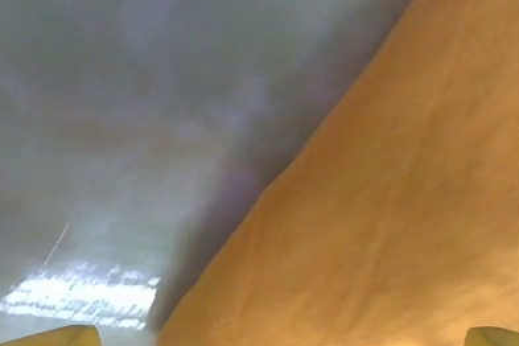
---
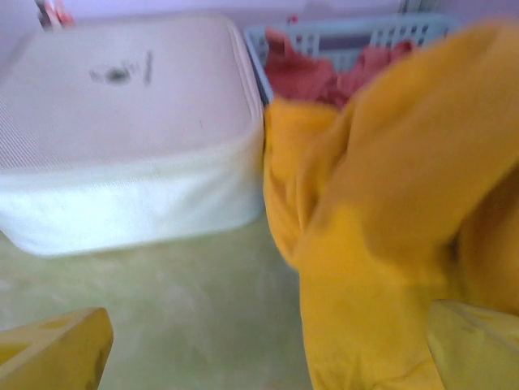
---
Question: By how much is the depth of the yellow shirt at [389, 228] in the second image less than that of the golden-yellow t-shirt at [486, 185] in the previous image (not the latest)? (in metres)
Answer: 0.032

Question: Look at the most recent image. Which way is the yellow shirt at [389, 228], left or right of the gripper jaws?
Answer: right

